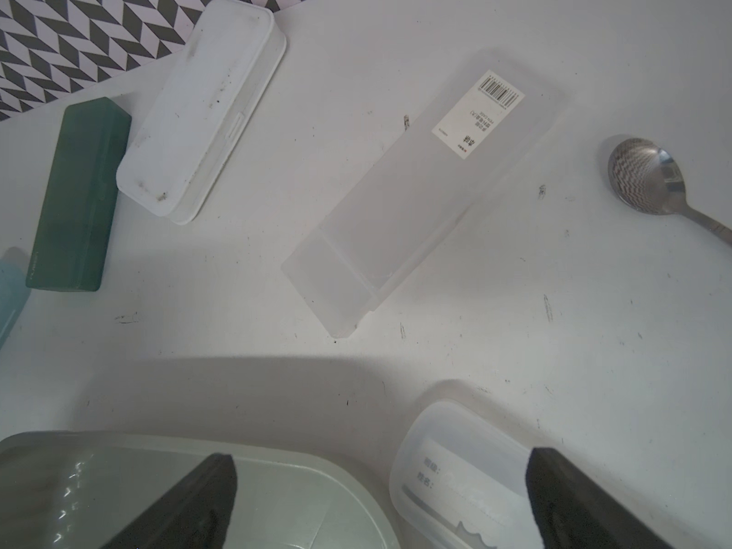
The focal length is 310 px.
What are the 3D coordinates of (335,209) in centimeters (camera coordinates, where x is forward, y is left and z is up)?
(23.6, 2.3, 4.6)

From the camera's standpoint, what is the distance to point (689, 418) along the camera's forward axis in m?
0.179

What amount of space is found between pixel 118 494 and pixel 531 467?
12.81 inches

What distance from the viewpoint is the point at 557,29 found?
24.1 cm

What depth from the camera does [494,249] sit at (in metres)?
0.219

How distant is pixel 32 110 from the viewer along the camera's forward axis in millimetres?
388

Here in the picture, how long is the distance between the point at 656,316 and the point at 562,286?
1.98 inches

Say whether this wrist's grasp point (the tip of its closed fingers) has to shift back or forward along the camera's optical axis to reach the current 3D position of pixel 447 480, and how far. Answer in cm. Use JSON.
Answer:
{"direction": "forward", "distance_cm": 9.5}

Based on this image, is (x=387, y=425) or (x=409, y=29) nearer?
(x=387, y=425)

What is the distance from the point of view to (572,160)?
0.721 feet

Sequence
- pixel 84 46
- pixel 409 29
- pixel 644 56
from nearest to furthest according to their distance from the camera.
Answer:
pixel 644 56
pixel 409 29
pixel 84 46

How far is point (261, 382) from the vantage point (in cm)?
23.8

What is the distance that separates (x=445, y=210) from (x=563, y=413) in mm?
142

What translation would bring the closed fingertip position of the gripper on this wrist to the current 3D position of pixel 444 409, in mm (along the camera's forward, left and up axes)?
(104, -50, -27)

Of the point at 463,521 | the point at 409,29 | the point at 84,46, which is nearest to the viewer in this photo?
the point at 463,521

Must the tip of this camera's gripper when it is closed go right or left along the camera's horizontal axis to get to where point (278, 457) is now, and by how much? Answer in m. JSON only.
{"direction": "left", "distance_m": 0.047}

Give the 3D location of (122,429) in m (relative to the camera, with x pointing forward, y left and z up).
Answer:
(0.258, 0.217, -0.129)

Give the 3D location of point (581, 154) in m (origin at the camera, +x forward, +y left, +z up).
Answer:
(0.220, -0.146, 0.076)

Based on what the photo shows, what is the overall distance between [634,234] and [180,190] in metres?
0.339

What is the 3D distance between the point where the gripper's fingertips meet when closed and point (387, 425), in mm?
128

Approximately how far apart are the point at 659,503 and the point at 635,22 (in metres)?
0.288

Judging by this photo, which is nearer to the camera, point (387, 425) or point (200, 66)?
point (387, 425)

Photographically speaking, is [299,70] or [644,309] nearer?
[644,309]

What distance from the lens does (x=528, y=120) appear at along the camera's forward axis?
9.11 inches

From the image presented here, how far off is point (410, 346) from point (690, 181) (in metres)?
0.196

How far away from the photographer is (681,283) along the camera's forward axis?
19.3 cm

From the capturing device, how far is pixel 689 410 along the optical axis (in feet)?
0.590
